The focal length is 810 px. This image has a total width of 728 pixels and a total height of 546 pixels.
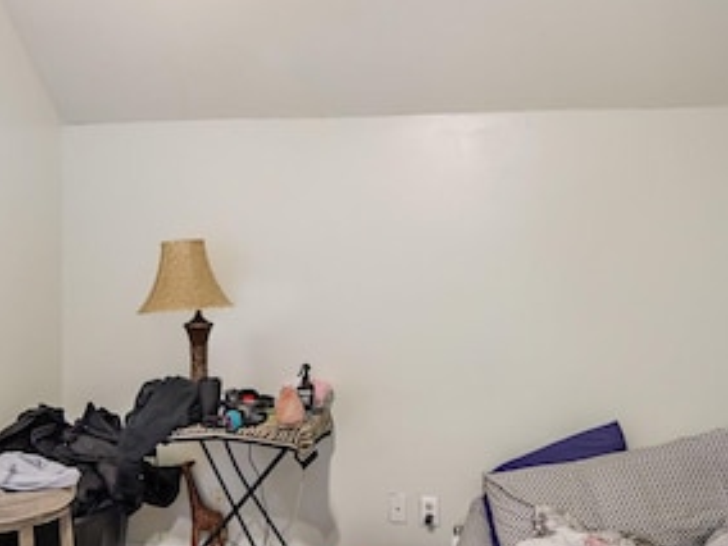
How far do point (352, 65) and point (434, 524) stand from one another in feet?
6.11

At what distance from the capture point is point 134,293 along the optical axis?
358 centimetres

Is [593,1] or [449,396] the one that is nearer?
[593,1]

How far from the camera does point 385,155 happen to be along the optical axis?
3315 millimetres

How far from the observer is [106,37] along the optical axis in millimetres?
3227

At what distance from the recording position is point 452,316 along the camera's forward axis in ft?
10.7

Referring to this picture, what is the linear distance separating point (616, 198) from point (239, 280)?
1.59m

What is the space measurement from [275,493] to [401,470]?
541 mm

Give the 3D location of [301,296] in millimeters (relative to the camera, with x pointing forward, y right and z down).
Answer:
(3405, -257, 94)

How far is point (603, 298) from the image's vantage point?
3.14 meters

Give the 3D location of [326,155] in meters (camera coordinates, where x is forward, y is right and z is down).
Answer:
(3.37, -0.15, -0.50)

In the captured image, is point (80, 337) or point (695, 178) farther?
point (80, 337)

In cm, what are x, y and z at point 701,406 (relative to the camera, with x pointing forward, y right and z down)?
(307, 131, 51)

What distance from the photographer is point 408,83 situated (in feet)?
10.3

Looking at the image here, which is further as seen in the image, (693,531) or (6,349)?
(6,349)

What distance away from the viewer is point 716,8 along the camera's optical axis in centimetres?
270

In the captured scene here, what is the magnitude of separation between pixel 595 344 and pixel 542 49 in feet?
3.80

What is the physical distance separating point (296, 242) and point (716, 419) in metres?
1.81

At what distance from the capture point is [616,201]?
311 cm

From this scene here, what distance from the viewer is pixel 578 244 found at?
315 centimetres

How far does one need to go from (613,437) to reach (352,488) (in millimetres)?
1078
